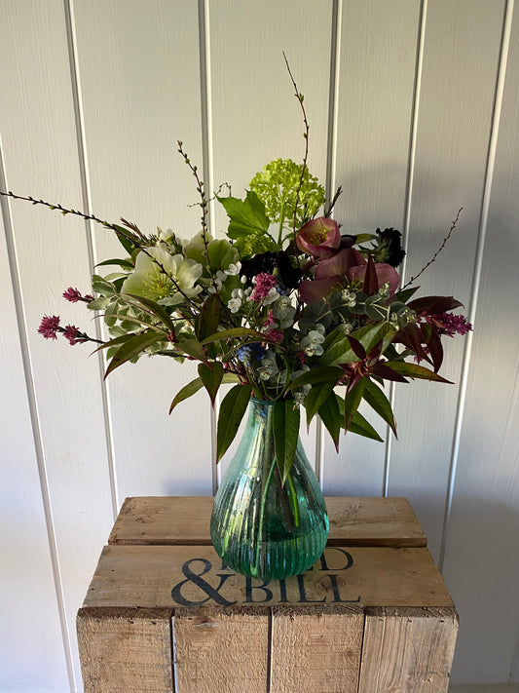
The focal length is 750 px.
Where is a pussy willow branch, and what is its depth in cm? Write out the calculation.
Position in the image: (305, 136)
Edges: (283, 51), (295, 236)
Size in pixels = sqrt((295 - 283)**2 + (236 - 51)**2) = 185 px
True size ~ 17.6 cm
Depth = focal length * true size / size in pixels = 750 * 17.6 / 185 = 71.4 cm
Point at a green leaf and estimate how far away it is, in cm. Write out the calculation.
Position in the image: (285, 435)
Edges: (283, 483), (286, 399)
Size in pixels = sqrt((286 - 283)**2 + (483 - 399)**2) = 84 px
True size ~ 8.0 cm
Depth = focal length * true size / size in pixels = 750 * 8.0 / 84 = 71.4 cm
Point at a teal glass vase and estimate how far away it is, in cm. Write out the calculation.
Position in the image: (267, 508)
Edges: (253, 399), (277, 578)
Size in pixels = sqrt((277 - 253)**2 + (578 - 399)**2) = 181 px
True size ~ 18.8 cm
Depth = focal length * true size / size in pixels = 750 * 18.8 / 181 = 77.9 cm
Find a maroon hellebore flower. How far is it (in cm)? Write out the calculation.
Position in the image: (343, 274)
Edges: (300, 284), (392, 267)
Size in pixels = sqrt((392 - 300)**2 + (284 - 267)**2) = 94 px
True size ~ 8.5 cm
Depth = focal length * true size / size in pixels = 750 * 8.5 / 94 = 67.8 cm
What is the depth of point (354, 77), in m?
0.852
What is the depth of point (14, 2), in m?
0.824
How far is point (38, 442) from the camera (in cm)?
98.0
